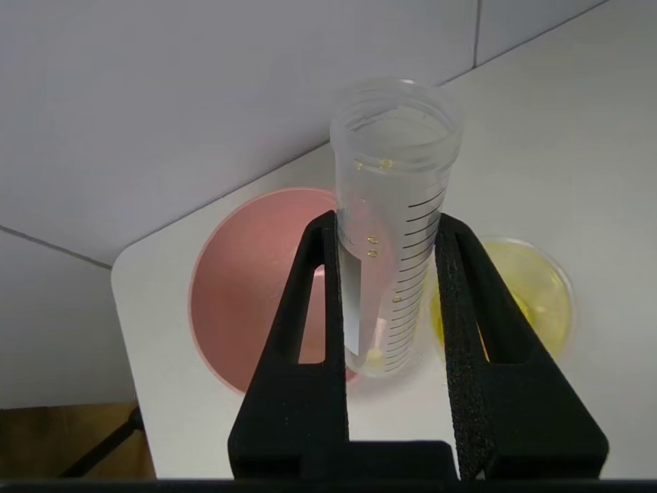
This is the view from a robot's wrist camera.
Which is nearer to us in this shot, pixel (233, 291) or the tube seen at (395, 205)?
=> the tube seen at (395, 205)
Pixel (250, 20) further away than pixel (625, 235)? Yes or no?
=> no
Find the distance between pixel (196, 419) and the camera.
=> ~37.4 cm
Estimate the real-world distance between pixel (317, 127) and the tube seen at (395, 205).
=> ~30.1 cm
